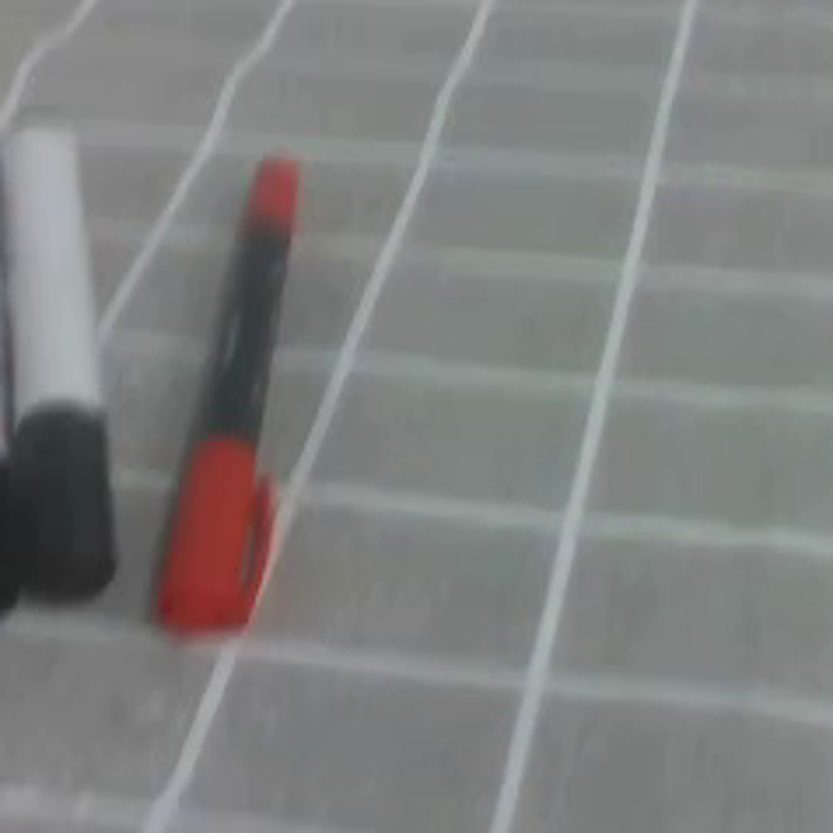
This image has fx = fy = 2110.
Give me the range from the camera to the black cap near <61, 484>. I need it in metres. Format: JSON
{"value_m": 0.348}
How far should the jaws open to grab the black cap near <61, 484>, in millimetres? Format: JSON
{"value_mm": 17}
